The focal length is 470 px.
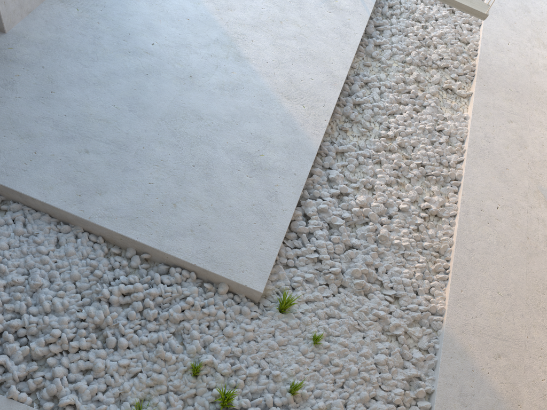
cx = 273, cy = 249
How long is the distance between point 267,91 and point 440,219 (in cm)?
116

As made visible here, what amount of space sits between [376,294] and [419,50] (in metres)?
1.98

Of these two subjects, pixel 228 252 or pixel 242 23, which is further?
pixel 242 23

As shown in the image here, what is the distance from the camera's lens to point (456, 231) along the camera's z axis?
2456mm

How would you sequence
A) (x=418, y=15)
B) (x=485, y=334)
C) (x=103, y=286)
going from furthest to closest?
(x=418, y=15) → (x=485, y=334) → (x=103, y=286)

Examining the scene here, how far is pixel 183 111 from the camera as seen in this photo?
7.68 feet

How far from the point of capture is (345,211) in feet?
7.78

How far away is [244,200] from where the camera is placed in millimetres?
2155

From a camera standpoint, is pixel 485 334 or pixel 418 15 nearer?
pixel 485 334

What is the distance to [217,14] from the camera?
279 cm

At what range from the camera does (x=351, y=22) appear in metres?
3.08

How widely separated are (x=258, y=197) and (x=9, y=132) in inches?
43.9

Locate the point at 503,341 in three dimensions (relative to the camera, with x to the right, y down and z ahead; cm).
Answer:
(107, 42, 218)

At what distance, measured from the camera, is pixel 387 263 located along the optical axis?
2273mm

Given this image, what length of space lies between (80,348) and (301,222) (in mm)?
1098

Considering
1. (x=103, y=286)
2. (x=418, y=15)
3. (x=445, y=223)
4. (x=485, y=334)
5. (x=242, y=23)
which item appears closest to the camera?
(x=103, y=286)

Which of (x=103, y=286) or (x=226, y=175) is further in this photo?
(x=226, y=175)

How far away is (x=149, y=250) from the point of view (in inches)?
76.9

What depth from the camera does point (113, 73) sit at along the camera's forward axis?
7.73ft

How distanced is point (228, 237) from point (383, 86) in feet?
5.21

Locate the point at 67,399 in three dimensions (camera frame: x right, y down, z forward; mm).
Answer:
(-706, 514, 1616)

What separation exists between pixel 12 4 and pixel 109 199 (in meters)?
1.17

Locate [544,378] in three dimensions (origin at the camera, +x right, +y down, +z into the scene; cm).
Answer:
(122, 58, 213)
